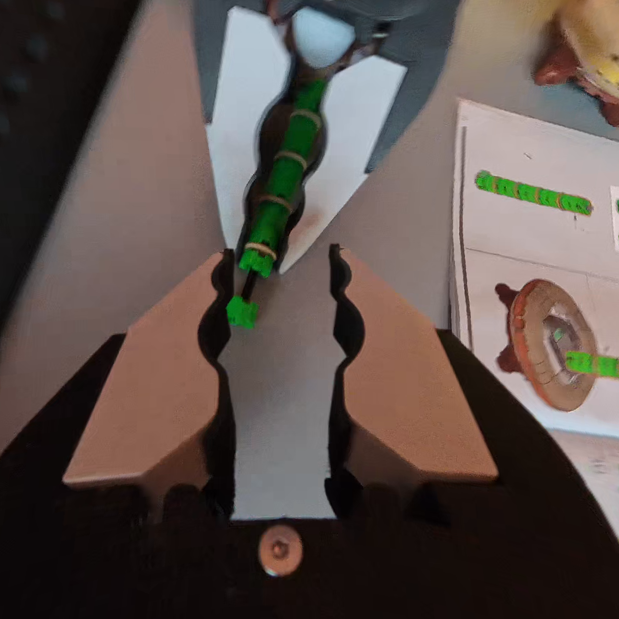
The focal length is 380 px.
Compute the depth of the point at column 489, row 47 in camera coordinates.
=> 25.5 cm from the camera.
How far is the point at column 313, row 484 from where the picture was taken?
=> It's roughly 18.4 cm from the lens.
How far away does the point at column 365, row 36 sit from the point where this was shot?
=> The camera is 13.1 cm from the point at column 365, row 36.
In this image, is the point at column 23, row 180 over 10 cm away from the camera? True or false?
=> True.
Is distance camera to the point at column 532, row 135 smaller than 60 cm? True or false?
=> True.
